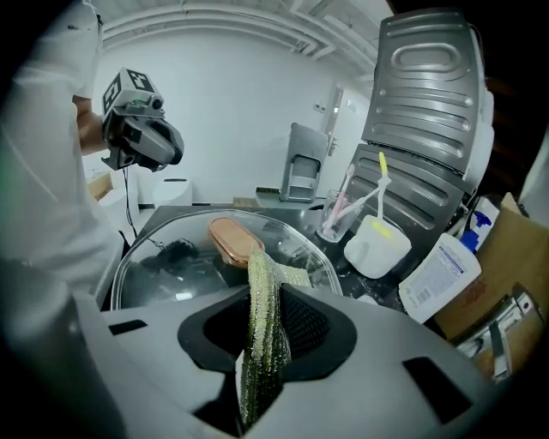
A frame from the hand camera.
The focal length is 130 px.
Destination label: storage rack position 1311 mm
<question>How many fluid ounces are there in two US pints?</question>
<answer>32 US fluid ounces</answer>
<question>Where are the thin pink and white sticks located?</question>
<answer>The thin pink and white sticks are in the clear cup.</answer>
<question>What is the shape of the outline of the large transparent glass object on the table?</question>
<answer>Round</answer>
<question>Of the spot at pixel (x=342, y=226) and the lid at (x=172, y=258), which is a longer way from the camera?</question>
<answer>spot at pixel (x=342, y=226)</answer>
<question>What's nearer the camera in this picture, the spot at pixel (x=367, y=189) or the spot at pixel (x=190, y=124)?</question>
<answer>spot at pixel (x=367, y=189)</answer>
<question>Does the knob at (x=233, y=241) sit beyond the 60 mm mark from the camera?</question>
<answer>Yes</answer>
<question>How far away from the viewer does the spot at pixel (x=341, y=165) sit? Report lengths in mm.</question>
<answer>2193</answer>
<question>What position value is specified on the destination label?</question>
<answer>The specified position is 1311 mm.</answer>
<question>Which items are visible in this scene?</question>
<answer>The scene shows a glass lid with a copper-coloured handle, a green object in the gripper, a clear cup holding thin sticks, a white container, a white bottle with a blue top, a ridged grey appliance, a cardboard box and a person holding a device.</answer>
